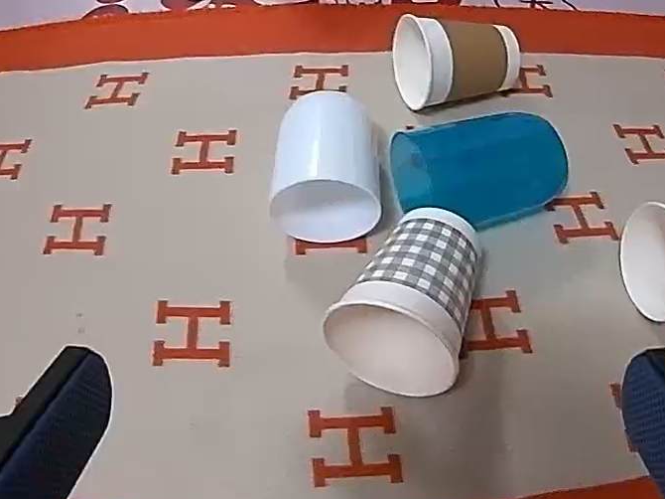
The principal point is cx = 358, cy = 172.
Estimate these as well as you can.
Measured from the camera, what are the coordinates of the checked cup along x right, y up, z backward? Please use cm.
(2.3, -5.6, -27.6)
